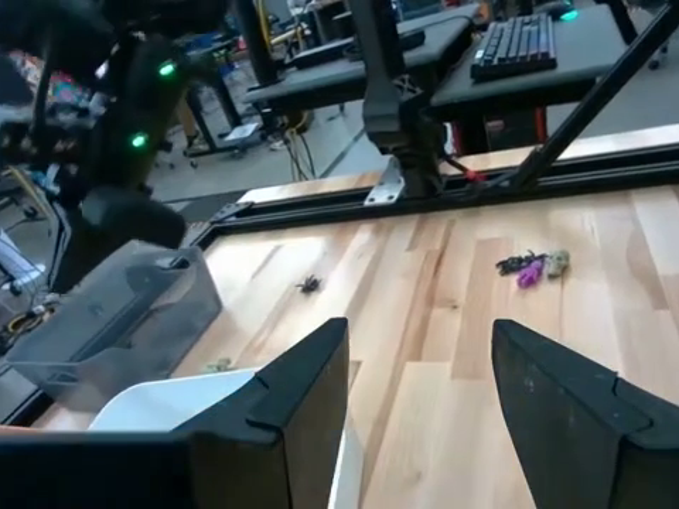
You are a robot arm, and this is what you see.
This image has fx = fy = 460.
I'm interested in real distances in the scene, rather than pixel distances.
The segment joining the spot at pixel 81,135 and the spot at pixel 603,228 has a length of 49.4 cm.
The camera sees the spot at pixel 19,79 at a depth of 404.5 cm.
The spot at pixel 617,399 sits 6.3 cm from the camera.
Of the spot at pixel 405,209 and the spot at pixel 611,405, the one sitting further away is the spot at pixel 405,209.
